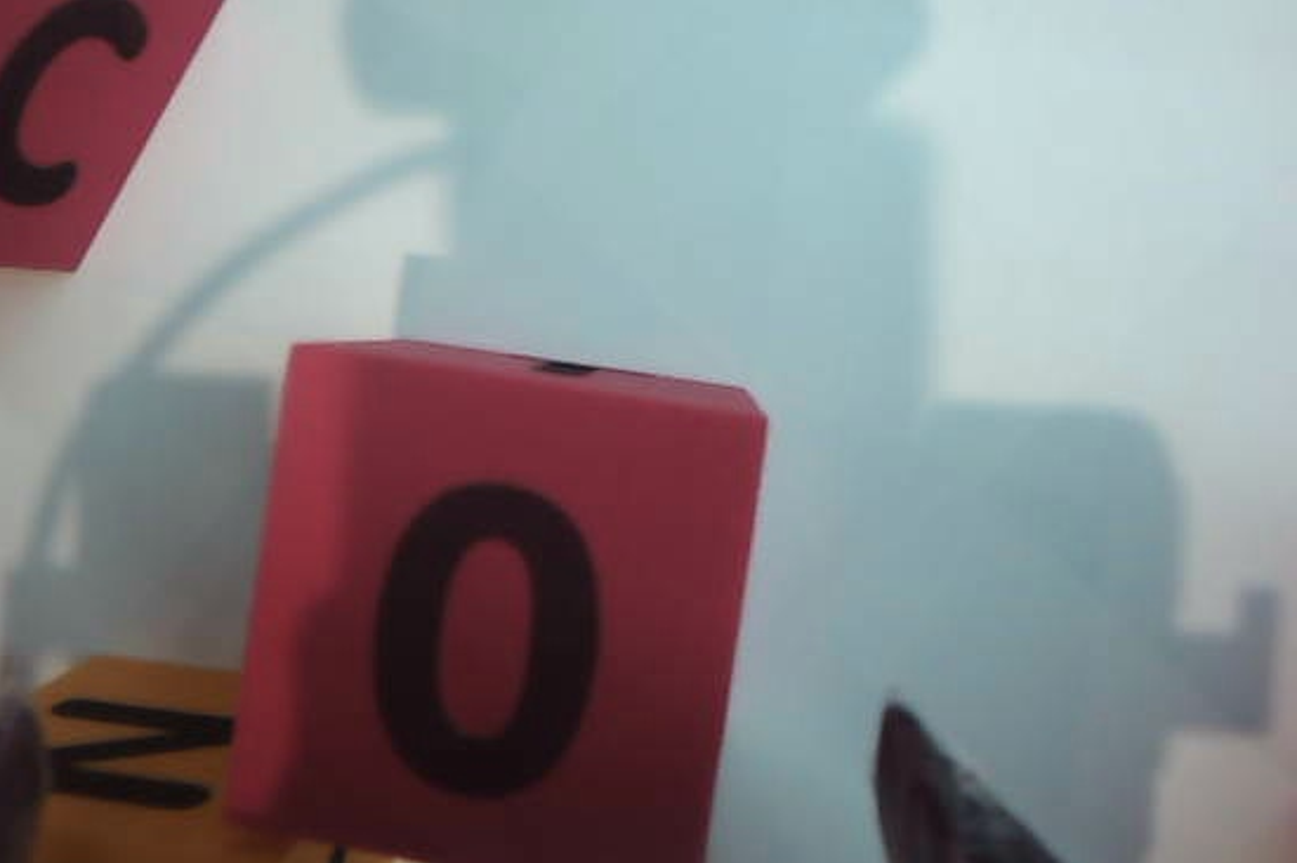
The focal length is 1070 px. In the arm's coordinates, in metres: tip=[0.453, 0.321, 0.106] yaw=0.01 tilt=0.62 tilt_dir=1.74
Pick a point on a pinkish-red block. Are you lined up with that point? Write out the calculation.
Pinkish-red block: at (508, 538)
Where the gripper would land if lowered vertically: (483, 687)
Error right in the picture ≈ 0.002 m
Error up in the picture ≈ 0.015 m
Picture right, in the arm's axes = (cos(yaw), sin(yaw)) = (cos(0.01), sin(0.01)) = (1.000, 0.010)
Picture up, in the arm's axes = (-sin(yaw), cos(yaw)) = (-0.010, 1.000)
Move = error right × picture right + error up × picture up = 0.002 × (1.000, 0.010) + 0.015 × (-0.010, 1.000) = (0.002, 0.015) m
New position = tip + move = (0.453, 0.321) + (0.002, 0.015) = (0.455, 0.336) m
Distance to move = √(0.002² + 0.015²) = 0.015 m
Lined up (within 0.02 m)? 0.015 < 0.02, so yes
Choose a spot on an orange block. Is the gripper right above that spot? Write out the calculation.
Orange block: at (135, 729)
Where the gripper would land if lowered vertically: (483, 687)
Error right in the picture ≈ -0.049 m
Error up in the picture ≈ -0.015 m
Picture right, in the arm's axes = (cos(yaw), sin(yaw)) = (cos(0.01), sin(0.01)) = (1.000, 0.010)
Picture up, in the arm's axes = (-sin(yaw), cos(yaw)) = (-0.010, 1.000)
Move = error right × picture right + error up × picture up = -0.049 × (1.000, 0.010) + (-0.015) × (-0.010, 1.000) = (-0.049, -0.015) m
New position = tip + move = (0.453, 0.321) + (-0.049, -0.015) = (0.404, 0.306) m
Distance to move = √((-0.049)² + (-0.015)²) = 0.051 m
Lined up (within 0.02 m)? 0.051 ≥ 0.02, so no
